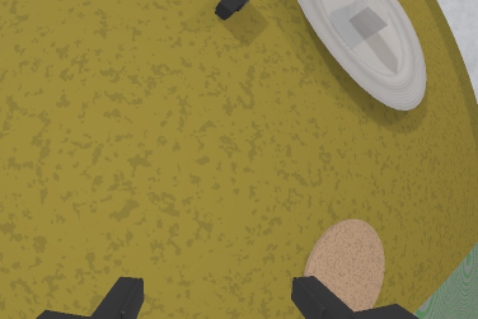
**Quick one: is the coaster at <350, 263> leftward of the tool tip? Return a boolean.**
false

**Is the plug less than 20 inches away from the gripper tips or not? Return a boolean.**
true

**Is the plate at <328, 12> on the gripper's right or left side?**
right

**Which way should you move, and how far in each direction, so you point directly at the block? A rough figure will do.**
right 7 inches and up 9 inches

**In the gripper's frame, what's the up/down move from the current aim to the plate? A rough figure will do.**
up 9 inches

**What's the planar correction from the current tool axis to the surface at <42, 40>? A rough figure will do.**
left 5 inches and up 6 inches

